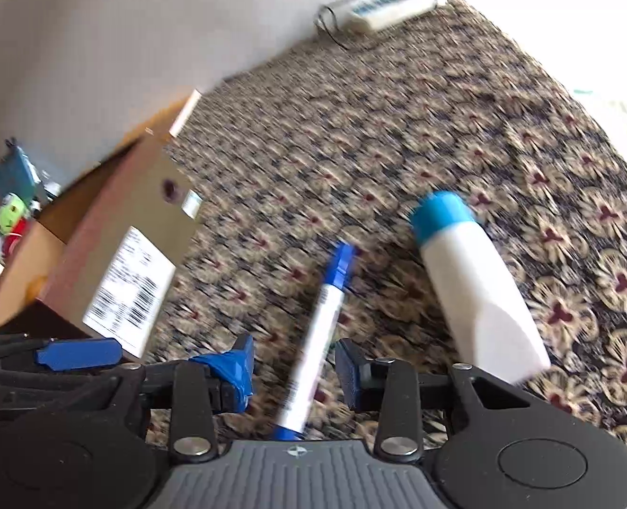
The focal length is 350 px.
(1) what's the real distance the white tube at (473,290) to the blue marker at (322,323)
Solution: 91 millimeters
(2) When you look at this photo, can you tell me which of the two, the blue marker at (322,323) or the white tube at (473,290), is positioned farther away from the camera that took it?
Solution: The blue marker
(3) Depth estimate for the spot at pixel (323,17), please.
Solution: 553 millimeters
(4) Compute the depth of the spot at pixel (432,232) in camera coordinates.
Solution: 199 millimeters
